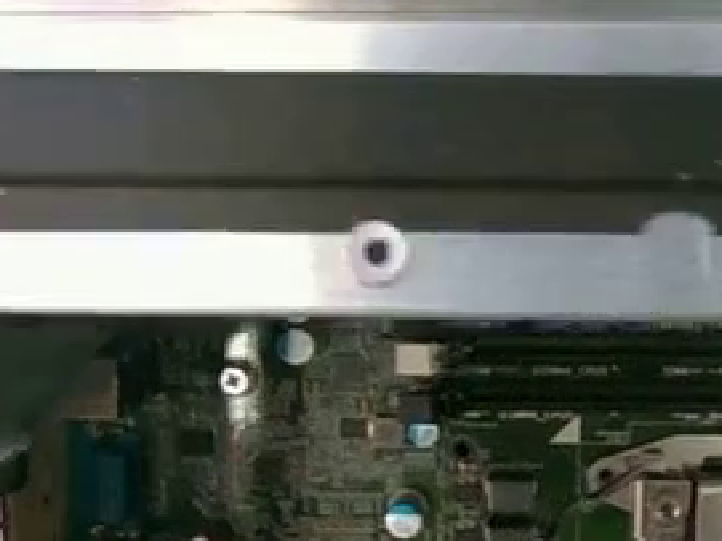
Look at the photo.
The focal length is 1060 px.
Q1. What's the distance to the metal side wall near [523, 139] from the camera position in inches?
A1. 3.1

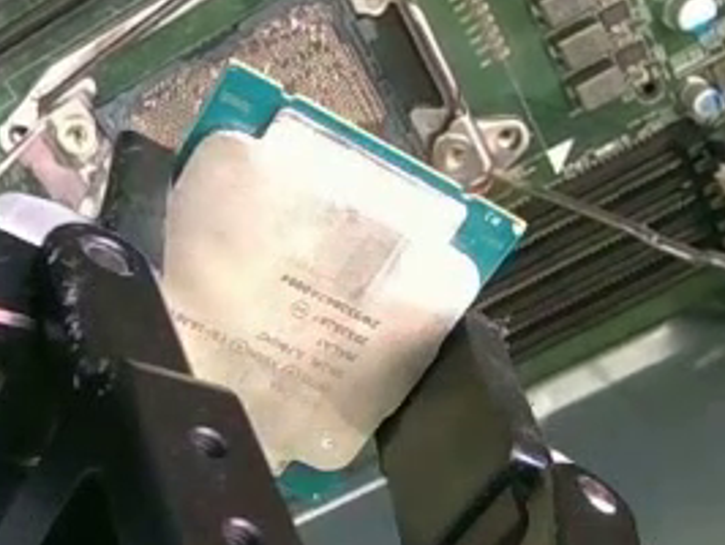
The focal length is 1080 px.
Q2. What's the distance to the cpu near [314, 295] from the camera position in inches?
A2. 5.6

